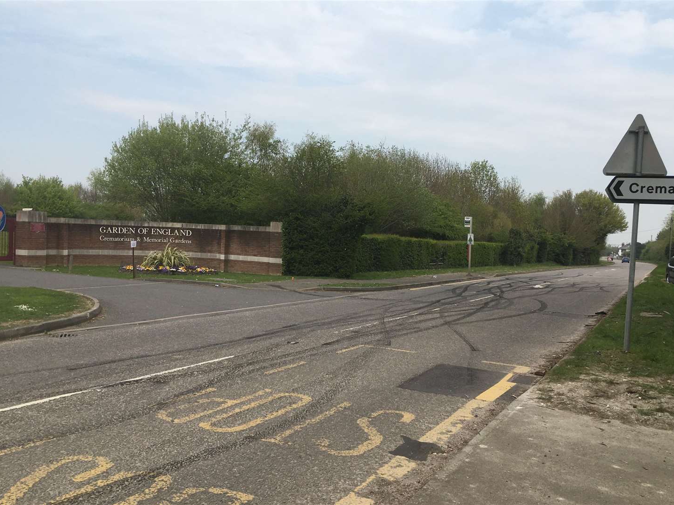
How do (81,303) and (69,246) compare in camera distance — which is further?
(69,246)

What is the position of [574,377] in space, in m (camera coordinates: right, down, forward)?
(2.99, 1.58, 6.88)

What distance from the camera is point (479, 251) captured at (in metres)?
44.1

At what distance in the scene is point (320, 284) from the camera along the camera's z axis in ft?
71.4

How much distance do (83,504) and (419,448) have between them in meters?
2.57

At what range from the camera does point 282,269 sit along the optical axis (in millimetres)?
25119

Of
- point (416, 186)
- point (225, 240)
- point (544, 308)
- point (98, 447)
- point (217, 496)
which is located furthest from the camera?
point (416, 186)

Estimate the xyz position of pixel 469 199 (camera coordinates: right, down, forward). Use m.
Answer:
(12.35, -4.90, 50.98)

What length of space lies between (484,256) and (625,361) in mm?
38600

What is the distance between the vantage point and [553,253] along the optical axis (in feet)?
209

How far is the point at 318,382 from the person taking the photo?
681cm

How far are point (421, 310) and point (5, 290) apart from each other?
1074 cm

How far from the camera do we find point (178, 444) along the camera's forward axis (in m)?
4.63

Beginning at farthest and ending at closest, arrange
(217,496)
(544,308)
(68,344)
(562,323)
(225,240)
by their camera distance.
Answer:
(225,240), (544,308), (562,323), (68,344), (217,496)

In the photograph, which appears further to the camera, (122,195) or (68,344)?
(122,195)

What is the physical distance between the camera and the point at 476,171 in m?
57.6

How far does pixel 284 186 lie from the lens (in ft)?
84.8

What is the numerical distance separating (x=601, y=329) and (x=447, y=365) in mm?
4532

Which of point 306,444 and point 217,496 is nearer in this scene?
point 217,496

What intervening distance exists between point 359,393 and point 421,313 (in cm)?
770

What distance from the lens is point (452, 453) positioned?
4.51m

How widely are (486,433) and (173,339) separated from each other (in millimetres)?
6352

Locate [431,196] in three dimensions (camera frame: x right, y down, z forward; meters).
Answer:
(6.66, -3.95, 38.72)
